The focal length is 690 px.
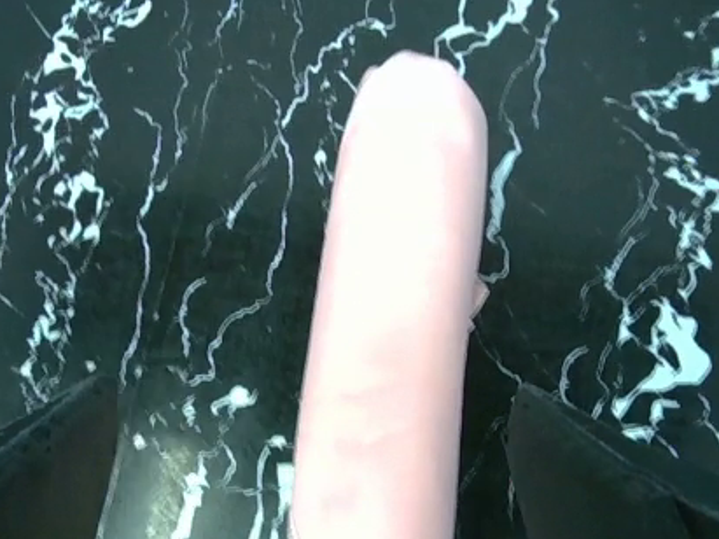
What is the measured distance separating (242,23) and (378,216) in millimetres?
163

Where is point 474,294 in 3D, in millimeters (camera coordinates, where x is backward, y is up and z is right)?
(-319, -12, 53)

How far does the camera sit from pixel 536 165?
1.147 ft

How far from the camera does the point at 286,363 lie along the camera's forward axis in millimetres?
336

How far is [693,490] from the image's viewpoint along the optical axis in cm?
8.9

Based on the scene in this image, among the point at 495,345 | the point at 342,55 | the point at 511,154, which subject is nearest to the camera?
the point at 495,345

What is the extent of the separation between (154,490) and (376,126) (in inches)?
8.05

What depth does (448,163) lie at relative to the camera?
30.9 cm

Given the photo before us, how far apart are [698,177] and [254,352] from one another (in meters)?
0.230

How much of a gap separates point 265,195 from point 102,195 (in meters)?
0.093

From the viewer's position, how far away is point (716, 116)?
34.7 cm

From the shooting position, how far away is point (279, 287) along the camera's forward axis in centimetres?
34.7

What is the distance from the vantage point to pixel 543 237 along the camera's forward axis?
0.340 m

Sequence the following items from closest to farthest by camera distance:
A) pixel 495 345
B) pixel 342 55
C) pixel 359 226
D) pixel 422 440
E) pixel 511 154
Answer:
pixel 422 440, pixel 359 226, pixel 495 345, pixel 511 154, pixel 342 55

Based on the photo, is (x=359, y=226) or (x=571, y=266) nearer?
(x=359, y=226)

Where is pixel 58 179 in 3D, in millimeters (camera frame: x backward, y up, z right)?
(-378, 51, -170)

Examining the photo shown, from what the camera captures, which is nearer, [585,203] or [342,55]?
[585,203]

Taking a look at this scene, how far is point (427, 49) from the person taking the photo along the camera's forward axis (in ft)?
1.225

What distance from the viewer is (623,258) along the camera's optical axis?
333 mm

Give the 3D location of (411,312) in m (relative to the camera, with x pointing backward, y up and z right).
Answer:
(-0.290, -0.018, 0.022)

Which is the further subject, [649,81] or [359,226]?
[649,81]

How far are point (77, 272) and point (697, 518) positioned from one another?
343mm

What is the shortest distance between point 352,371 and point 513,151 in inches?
5.70
